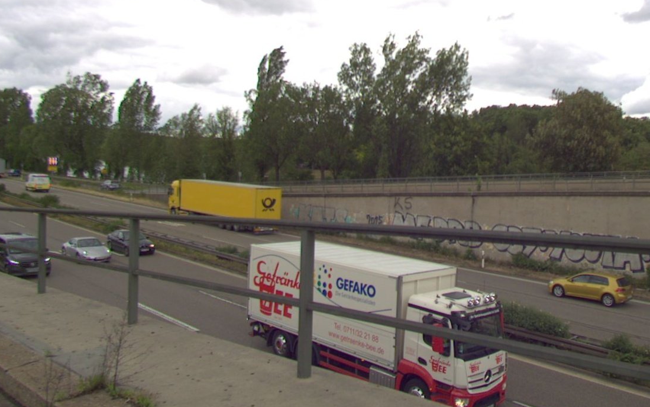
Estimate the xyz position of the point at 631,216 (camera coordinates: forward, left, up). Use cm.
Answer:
(3159, -1734, -76)

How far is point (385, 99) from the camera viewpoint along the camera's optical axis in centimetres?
6697

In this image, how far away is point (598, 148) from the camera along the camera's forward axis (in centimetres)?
4166

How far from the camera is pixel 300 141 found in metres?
63.0

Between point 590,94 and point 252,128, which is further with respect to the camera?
point 252,128

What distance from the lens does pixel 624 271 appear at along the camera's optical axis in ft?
105

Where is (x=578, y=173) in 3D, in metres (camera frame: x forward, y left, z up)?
(42.76, -19.24, 2.13)

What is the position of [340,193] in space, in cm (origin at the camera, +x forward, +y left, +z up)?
(6061, -172, 100)

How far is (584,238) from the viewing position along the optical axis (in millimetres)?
33906

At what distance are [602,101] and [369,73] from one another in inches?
1177

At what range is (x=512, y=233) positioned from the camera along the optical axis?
37.6 meters

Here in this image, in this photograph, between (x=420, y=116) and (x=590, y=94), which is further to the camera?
(x=420, y=116)

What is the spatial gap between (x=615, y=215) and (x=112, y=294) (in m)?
26.9

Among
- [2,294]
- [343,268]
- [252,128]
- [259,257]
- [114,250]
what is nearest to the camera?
[2,294]

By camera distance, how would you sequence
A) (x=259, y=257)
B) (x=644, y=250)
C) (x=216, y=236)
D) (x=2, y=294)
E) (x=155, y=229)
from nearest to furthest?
(x=2, y=294)
(x=259, y=257)
(x=644, y=250)
(x=216, y=236)
(x=155, y=229)

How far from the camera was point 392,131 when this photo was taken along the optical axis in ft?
209

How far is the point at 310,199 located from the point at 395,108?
13.8 metres

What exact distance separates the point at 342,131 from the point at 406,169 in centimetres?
1178

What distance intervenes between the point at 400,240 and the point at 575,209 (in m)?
14.6

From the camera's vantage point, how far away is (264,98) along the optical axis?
7399cm

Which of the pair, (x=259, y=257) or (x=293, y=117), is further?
(x=293, y=117)

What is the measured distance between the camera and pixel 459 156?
170ft

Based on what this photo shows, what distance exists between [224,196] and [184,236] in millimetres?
5205
